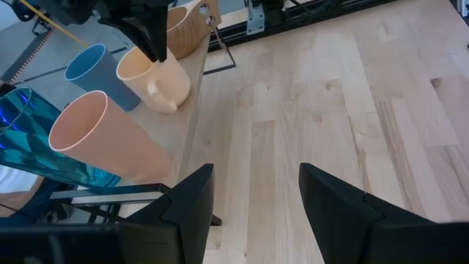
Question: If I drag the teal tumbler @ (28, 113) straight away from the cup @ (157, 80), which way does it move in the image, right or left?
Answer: Left

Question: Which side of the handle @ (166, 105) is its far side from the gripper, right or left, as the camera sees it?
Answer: Left

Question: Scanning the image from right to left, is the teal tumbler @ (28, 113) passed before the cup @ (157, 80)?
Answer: No

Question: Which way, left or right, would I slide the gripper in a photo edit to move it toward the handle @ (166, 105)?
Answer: Left

